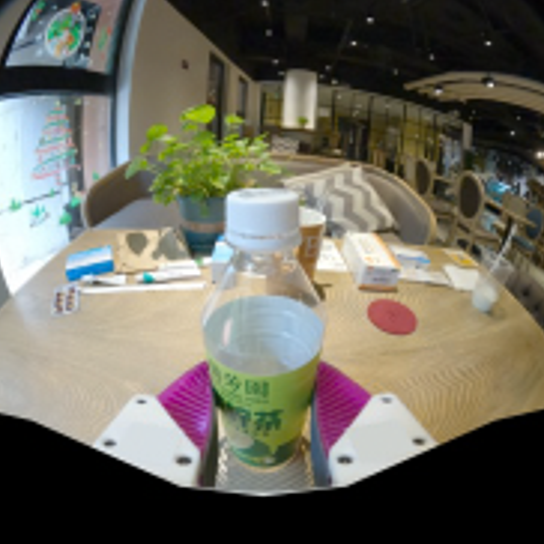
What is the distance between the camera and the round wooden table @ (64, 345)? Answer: roughly 261 millimeters
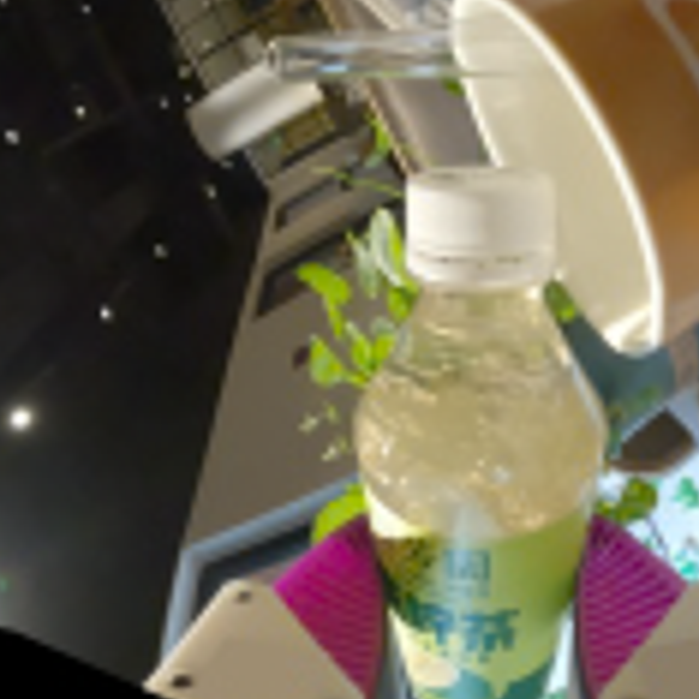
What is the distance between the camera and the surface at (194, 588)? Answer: roughly 1870 millimeters
